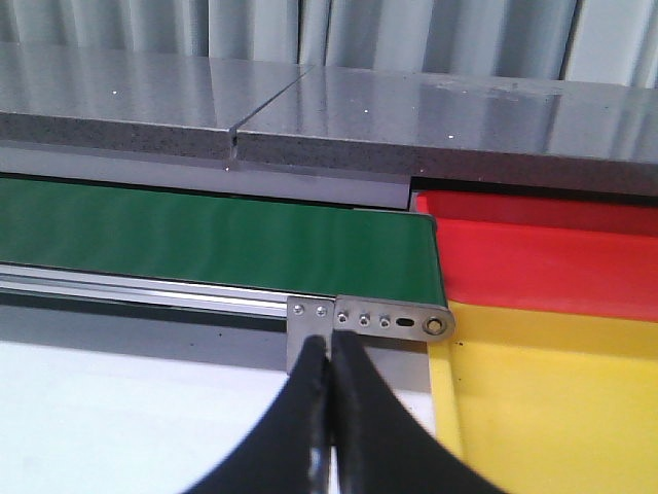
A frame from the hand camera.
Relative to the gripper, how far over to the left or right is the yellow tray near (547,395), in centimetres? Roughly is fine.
15 cm to the right
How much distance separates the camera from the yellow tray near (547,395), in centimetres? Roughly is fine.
36 cm
